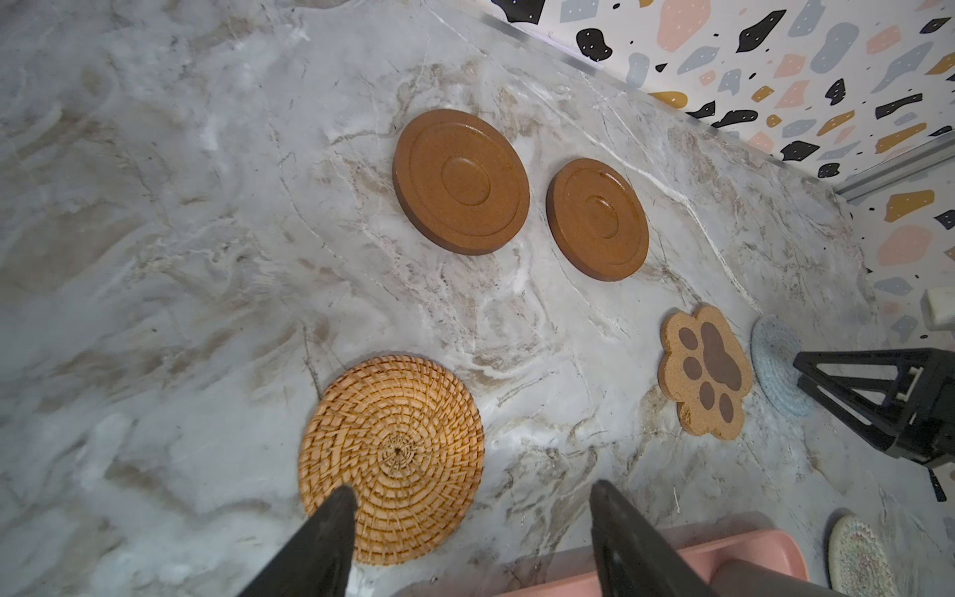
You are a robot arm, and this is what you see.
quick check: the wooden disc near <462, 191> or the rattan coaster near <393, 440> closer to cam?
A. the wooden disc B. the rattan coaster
B
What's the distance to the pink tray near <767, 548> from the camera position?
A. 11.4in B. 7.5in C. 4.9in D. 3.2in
A
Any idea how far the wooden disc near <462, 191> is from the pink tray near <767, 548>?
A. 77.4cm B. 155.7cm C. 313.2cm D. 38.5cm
D
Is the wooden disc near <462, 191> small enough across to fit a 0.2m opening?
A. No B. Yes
B
